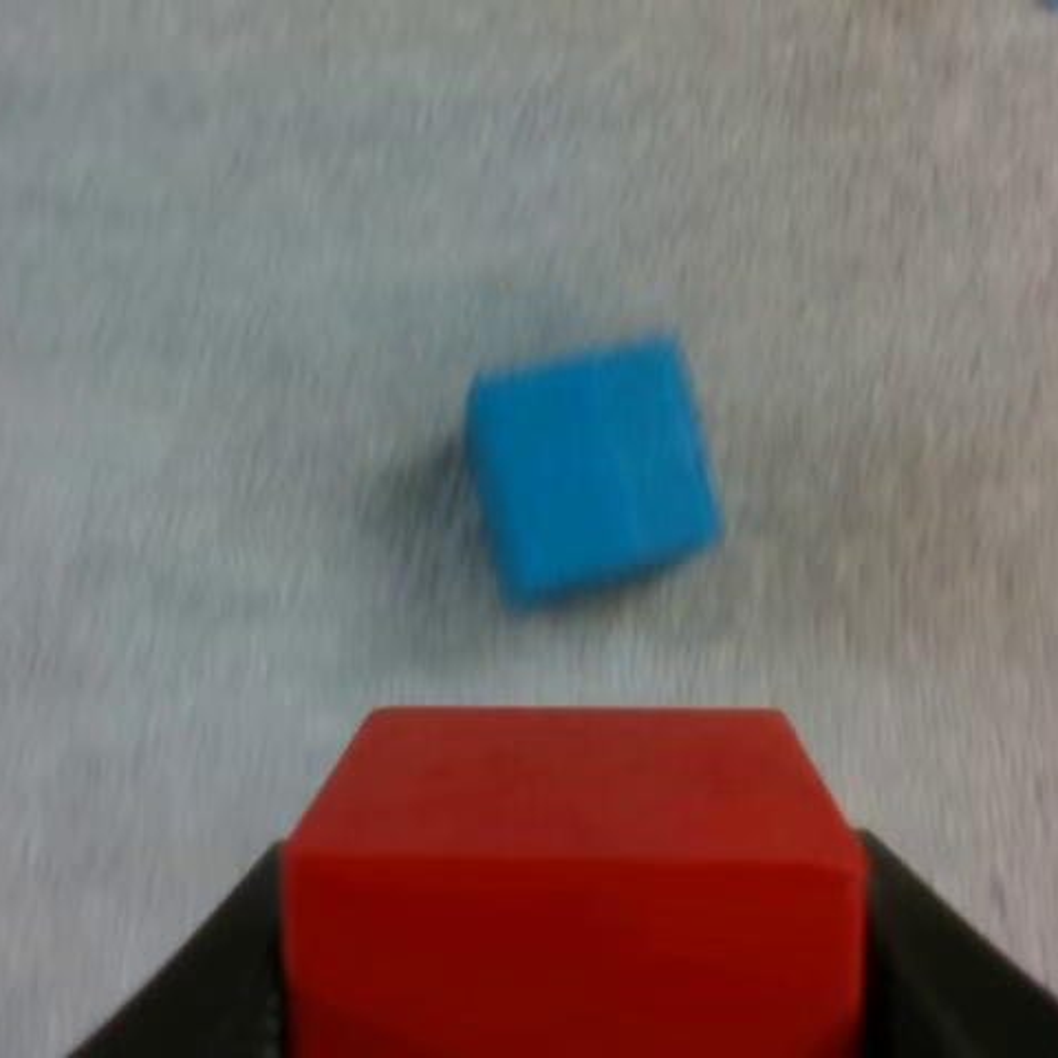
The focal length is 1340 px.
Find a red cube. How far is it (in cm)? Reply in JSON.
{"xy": [519, 882], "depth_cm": 8.7}
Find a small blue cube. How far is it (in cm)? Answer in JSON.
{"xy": [583, 446], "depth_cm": 24.8}
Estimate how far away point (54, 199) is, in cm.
29.0
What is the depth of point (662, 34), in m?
0.308
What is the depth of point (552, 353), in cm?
29.4
